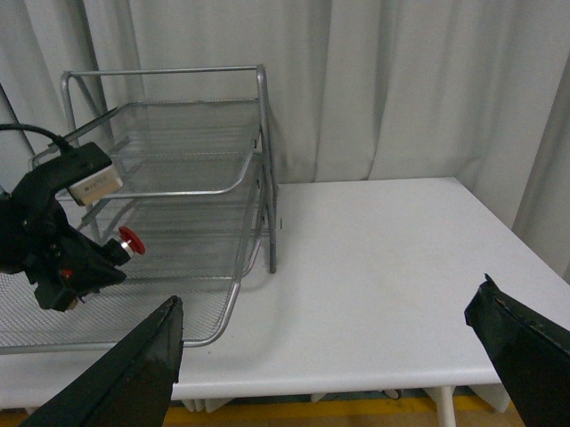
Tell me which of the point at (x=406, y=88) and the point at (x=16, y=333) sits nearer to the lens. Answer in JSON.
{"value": "point at (x=16, y=333)"}
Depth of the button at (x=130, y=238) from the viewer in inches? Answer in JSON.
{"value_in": 14.3}
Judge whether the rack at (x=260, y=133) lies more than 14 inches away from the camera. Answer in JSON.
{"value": true}
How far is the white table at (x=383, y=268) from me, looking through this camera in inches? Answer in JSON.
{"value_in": 20.4}
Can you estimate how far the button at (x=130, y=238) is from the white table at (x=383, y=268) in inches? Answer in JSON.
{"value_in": 13.5}
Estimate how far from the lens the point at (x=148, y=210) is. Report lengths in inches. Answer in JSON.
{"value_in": 26.1}
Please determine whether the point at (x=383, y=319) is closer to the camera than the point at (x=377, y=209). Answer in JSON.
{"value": true}
